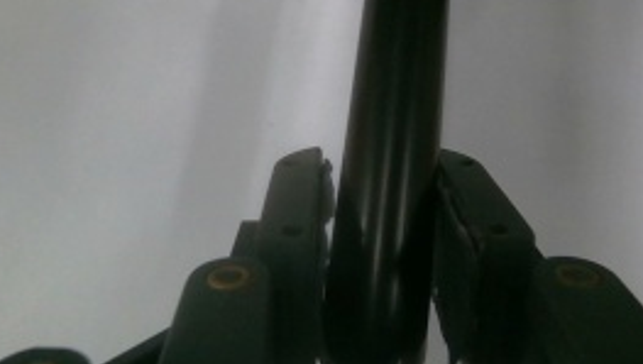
Q: distance from camera to the brush handle located at [392, 169]?
1: 177 mm
2: 86 mm
A: 2
Q: what is distance of the surface at [546, 84] to the camera
1: 168 mm
2: 92 mm
A: 1
Q: In this picture, how far from the camera is the surface at [370, 350]?
1: 25 mm
2: 82 mm
3: 150 mm
4: 45 mm
A: 2
Q: how far is it the brush handle located at [392, 169] to the surface at [314, 96]
1: 167 mm
2: 83 mm
A: 2
Q: What's the 3D distance the surface at [499, 42] to the surface at [69, 72]?
1: 135 mm
2: 249 mm
A: 1
